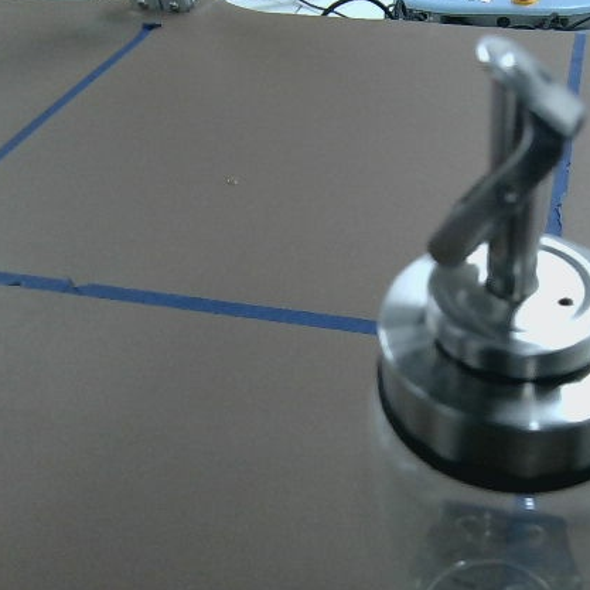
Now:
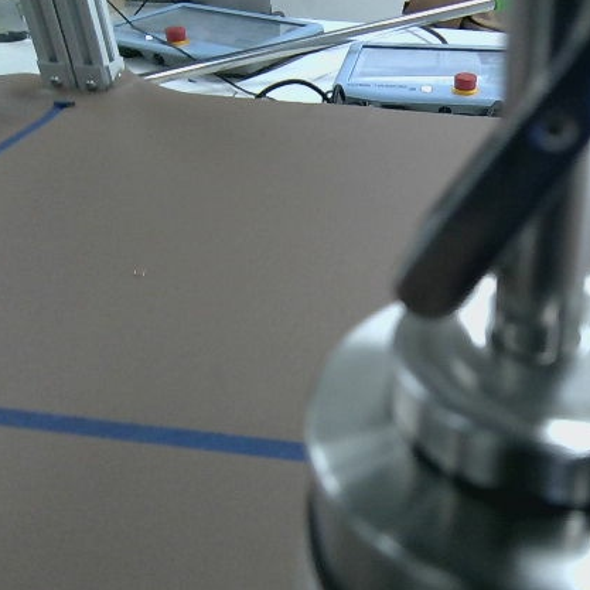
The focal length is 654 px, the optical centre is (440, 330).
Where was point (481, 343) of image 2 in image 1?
moved
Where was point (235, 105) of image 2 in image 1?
[305, 24]
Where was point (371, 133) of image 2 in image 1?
[431, 49]
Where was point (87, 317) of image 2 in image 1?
[193, 218]
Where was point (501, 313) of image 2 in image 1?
moved
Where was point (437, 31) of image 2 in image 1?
out of view
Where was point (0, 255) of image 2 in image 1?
[116, 165]
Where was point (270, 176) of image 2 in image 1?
[340, 92]
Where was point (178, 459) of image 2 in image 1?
[277, 330]
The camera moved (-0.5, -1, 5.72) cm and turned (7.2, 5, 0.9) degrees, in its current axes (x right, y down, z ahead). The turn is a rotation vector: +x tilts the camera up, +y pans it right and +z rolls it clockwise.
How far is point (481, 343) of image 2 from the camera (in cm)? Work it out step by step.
In image 1: it moved, so can't triangulate
Estimated depth ≈ 11.7 cm
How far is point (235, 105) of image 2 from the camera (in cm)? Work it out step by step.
In image 1: (305, 24)
Lens distortion: small
Without the rotation = (305, 24) rotated by (-7.2, -5, -0.9) degrees = (248, 116)
Parallax in x = 248 - 235 = 13 px
Pixels from centre = 248 - 440 = -192 px
Depth = (focal length × move right - pixels from centre × move ahead) / parallax = (654 × (-0.5) - (-192) × 5.72) / 13 = (-327 - (-1098.24)) / 13 = 771.24 / 13 = 59.3 cm
